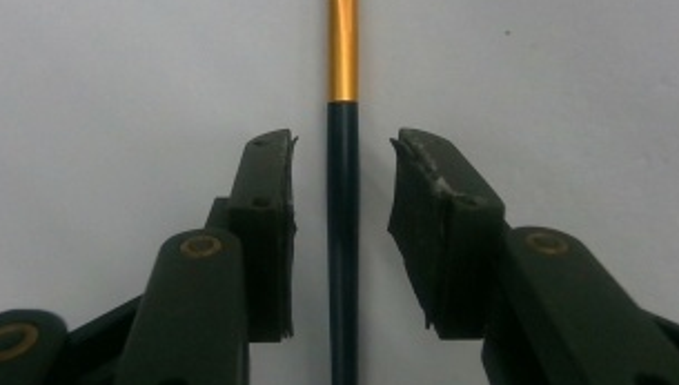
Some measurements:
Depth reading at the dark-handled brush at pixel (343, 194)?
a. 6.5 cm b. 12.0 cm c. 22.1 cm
b.
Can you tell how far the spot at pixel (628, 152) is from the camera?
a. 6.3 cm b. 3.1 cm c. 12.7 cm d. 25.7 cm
c.
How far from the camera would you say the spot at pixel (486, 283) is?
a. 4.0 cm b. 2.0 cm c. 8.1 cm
c.
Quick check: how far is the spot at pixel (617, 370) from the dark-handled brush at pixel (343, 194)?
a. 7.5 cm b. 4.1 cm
a.
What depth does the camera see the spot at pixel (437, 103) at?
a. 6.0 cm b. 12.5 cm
b.
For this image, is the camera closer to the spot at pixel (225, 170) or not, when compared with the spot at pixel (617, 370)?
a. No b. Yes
a.
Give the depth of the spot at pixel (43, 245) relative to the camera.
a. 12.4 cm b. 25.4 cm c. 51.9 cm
a.
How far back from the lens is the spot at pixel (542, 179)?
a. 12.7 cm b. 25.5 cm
a.
